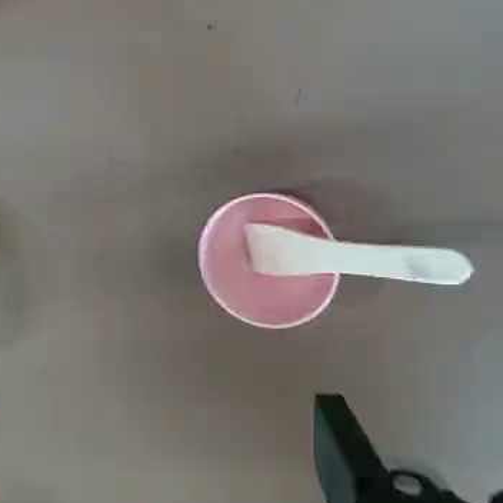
> Gripper aimed at the spoon seen at (280, 252), within 2 inches? True or false?
False
> Along the gripper's pointing direction, how far is the fingertip plane from the spoon seen at (280, 252)? A rough figure will do. Say it as you would aloud.
Thirteen inches
> How far ahead, along the approach direction, is the pink bowl seen at (265, 302) from the gripper fingers? A rough figure will do. Say it as you would aloud.
Thirteen inches
> In image terms, is the pink bowl seen at (265, 302) left of the end effector? True or false?
False
